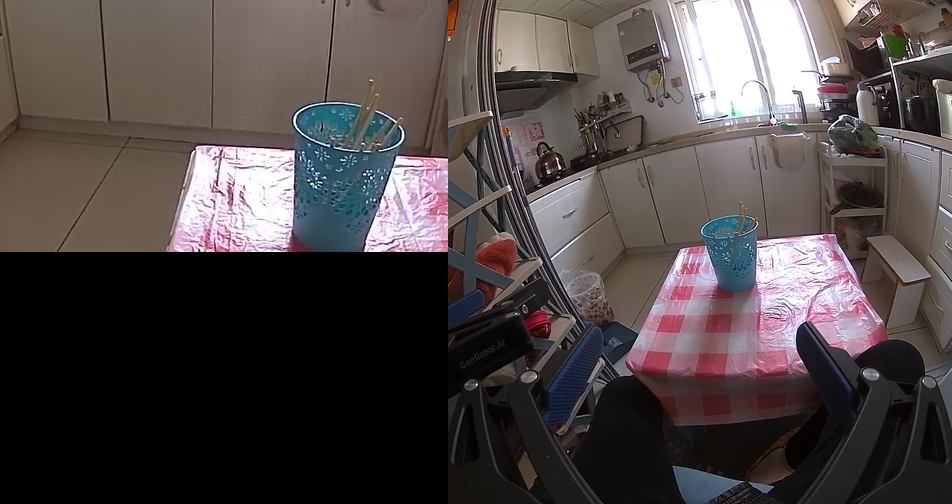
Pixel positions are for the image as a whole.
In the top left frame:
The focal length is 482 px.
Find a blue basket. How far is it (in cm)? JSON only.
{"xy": [344, 184], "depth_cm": 51.1}
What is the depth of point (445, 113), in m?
1.33
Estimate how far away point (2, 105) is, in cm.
165.2
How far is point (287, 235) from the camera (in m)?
0.61
